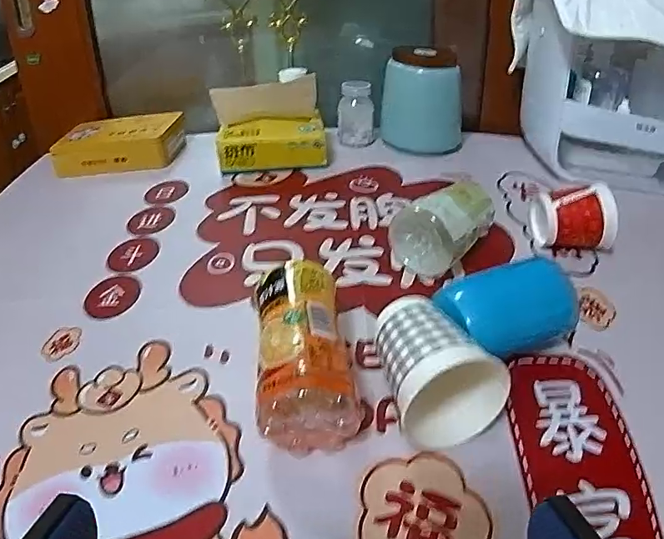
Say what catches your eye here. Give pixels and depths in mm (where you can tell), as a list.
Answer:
- tissue box [273,135]: 615 mm
- orange bottle [302,360]: 293 mm
- checked paper cup [440,369]: 277 mm
- yellow tin [118,143]: 646 mm
- clear green-labelled bottle [444,227]
- light blue canister [423,102]: 636 mm

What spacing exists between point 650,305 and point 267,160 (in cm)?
46.3

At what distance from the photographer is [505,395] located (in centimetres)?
30.3

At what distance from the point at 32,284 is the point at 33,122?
1.531 ft

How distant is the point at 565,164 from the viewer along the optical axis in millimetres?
629

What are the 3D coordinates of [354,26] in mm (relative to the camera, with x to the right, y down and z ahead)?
(38, -373, 720)

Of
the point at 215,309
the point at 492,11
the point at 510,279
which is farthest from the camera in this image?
the point at 492,11

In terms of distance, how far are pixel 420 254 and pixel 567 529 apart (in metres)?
0.369

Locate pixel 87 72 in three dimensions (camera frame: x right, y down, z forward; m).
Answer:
(-0.378, -0.329, 0.711)

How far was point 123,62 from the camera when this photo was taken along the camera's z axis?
2.379ft

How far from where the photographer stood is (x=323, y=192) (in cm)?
59.3

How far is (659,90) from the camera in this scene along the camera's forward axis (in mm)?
561

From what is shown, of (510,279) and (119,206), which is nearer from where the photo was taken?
(510,279)

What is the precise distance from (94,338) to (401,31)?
620 millimetres

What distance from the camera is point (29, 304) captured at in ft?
1.437

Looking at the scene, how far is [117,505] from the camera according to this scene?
0.273m

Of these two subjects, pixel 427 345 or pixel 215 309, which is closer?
pixel 427 345

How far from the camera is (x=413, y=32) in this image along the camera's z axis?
732 millimetres
